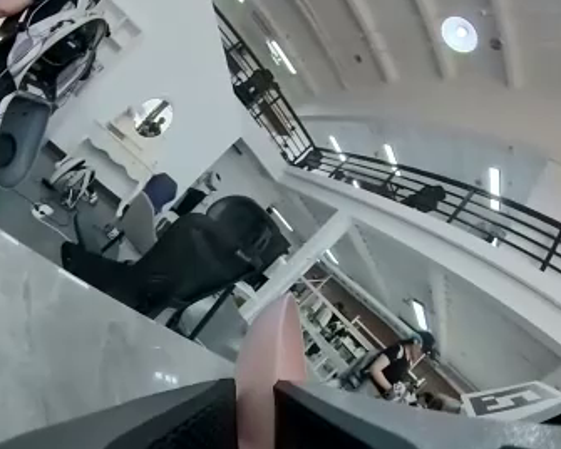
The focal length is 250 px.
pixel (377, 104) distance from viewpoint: 506.5 centimeters.
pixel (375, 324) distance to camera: 397.8 centimeters.
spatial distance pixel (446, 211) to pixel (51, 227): 445.2 centimeters.
